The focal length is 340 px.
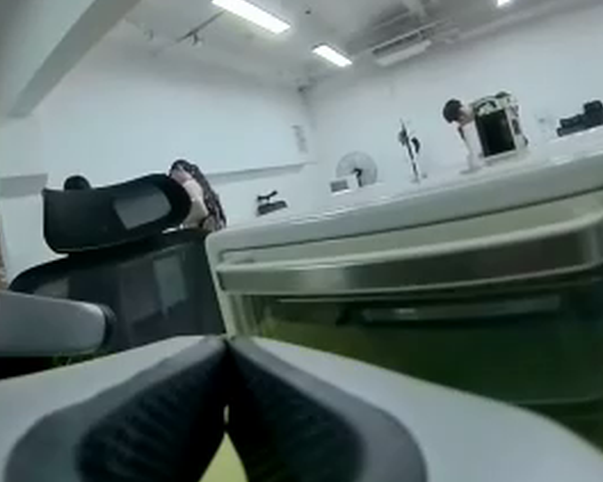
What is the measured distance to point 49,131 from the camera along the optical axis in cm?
228.7

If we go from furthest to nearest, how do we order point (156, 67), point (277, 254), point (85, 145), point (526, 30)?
point (526, 30) > point (156, 67) > point (85, 145) > point (277, 254)

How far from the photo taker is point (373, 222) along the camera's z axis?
259mm

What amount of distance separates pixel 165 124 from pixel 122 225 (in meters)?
3.188

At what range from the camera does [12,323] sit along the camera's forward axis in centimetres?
13.5

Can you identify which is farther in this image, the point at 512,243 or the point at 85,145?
the point at 85,145

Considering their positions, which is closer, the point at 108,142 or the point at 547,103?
the point at 108,142

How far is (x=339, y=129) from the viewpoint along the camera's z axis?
19.569 feet

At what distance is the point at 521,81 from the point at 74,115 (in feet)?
20.501

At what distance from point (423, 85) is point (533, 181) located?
6103 millimetres

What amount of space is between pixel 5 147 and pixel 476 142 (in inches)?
144.34

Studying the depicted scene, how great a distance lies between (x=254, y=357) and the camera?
103 mm

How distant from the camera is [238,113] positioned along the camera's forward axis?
445.5 cm

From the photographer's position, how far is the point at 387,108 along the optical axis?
18.548 feet

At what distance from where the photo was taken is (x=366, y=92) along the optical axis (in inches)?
224.84

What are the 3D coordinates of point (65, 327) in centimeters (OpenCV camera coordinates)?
(-11.5, 4.9, 14.9)

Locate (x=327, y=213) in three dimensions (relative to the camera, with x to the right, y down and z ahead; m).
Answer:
(0.021, -0.022, 0.280)

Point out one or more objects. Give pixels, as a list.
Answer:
- oven [476,293]
